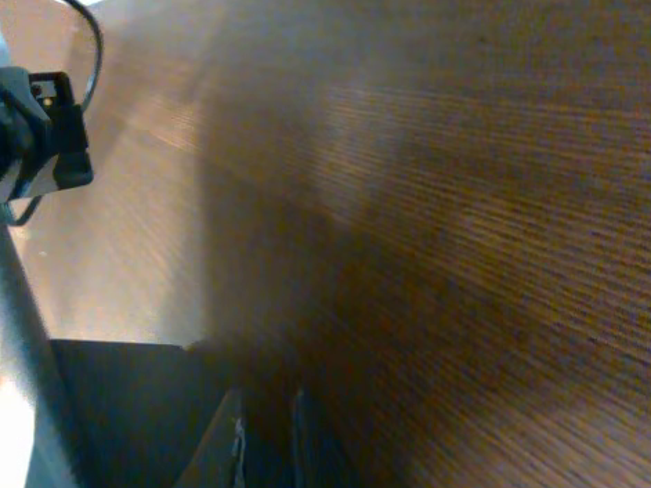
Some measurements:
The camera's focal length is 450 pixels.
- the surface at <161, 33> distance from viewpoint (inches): 16
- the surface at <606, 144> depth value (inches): 5
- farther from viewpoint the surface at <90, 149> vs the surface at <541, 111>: surface at <90, 149>
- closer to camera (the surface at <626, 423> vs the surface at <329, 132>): surface at <626, 423>
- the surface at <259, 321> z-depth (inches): 9
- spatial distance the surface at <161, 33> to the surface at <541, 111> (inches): 15
